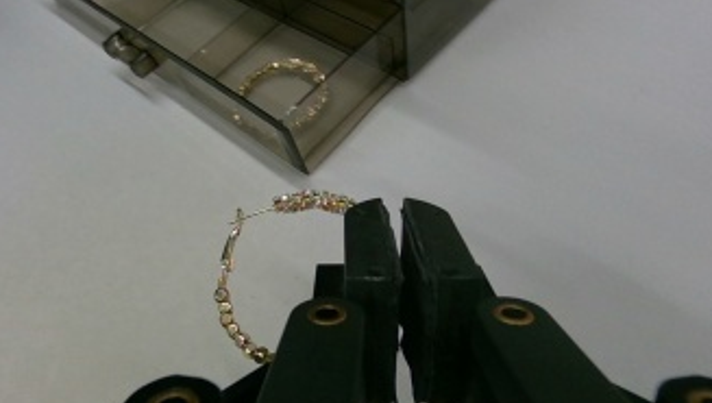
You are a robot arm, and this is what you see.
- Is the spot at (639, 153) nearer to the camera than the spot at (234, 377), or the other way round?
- the spot at (234, 377)
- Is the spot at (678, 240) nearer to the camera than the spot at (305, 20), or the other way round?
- the spot at (678, 240)
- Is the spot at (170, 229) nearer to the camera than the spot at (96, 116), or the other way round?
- the spot at (170, 229)
